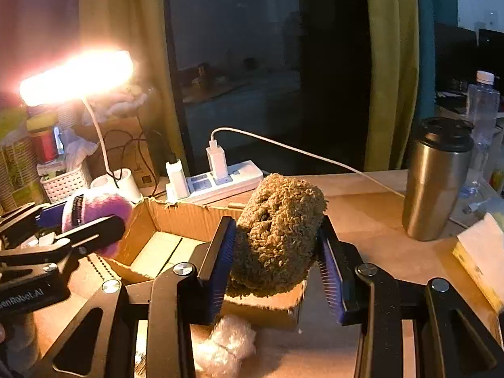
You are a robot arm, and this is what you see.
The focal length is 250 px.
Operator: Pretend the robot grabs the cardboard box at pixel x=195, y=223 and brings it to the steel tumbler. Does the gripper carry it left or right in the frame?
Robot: Right.
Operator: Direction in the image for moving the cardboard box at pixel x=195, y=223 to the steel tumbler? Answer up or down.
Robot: Up.
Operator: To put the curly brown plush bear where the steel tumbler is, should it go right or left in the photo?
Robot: Right.
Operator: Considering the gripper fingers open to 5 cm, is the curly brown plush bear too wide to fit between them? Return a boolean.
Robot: False
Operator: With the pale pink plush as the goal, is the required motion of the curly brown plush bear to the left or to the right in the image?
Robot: Left.
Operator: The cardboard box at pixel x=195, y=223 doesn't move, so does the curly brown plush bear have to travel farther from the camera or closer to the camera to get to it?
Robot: Farther.
